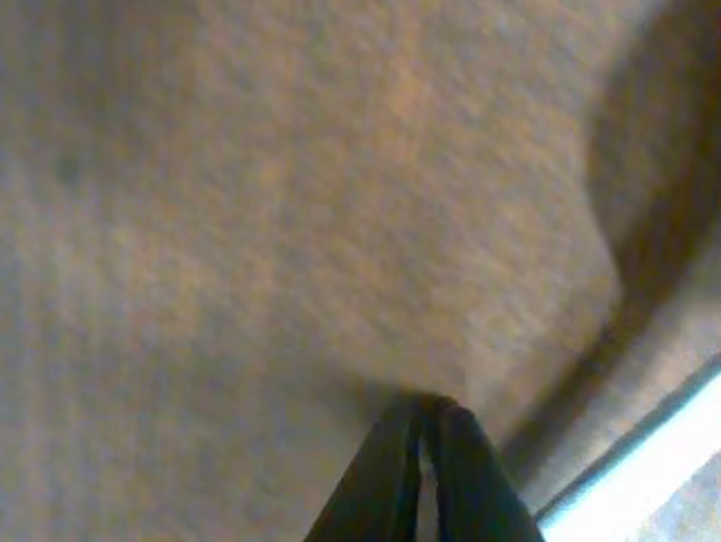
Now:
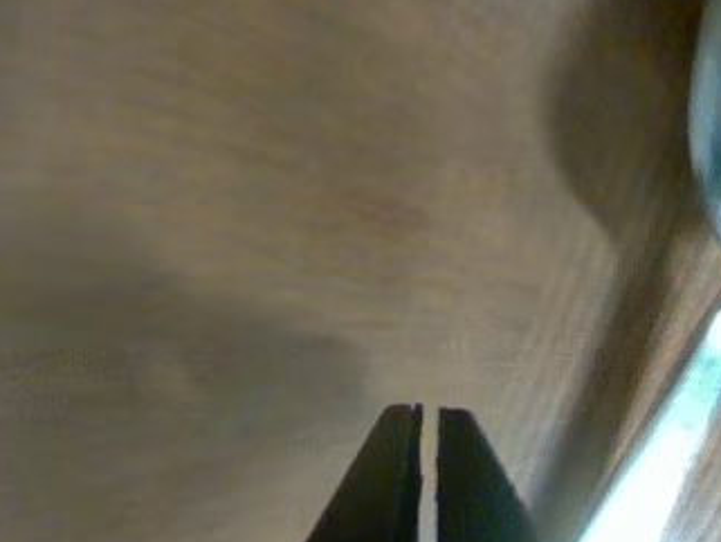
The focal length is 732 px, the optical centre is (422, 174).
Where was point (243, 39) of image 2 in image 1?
[379, 180]
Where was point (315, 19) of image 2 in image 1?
[459, 154]
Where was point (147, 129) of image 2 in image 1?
[276, 280]
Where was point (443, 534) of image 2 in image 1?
on the gripper
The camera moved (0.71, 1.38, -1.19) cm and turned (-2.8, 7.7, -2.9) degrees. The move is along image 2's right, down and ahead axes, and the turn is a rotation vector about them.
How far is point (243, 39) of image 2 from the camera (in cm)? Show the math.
In image 1: (379, 180)
Lens distortion: small
Corrected for the turn = (379, 180) rotated by (2.8, -7.7, 2.9) degrees = (279, 139)
Disparity in y = 139 − 39 = 100 px
Pixels from centre = 139 − 174 = -35 px
Depth = (focal length × move down − pixels from centre × move ahead) ÷ disparity = (732 × 1.38 − (-35) × (-1.19)) ÷ 100 = (1010.16 − 41.65) ÷ 100 = 968.51 ÷ 100 = 9.7 cm
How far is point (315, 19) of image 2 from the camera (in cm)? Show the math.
In image 1: (459, 154)
Lens distortion: small
Corrected for the turn = (459, 154) rotated by (2.8, -7.7, 2.9) degrees = (362, 117)
Disparity in y = 117 − 19 = 98 px
Pixels from centre = 117 − 174 = -57 px
Depth = (focal length × move down − pixels from centre × move ahead) ÷ disparity = (732 × 1.38 − (-57) × (-1.19)) ÷ 98 = (1010.16 − 67.83) ÷ 98 = 942.33 ÷ 98 = 9.6 cm
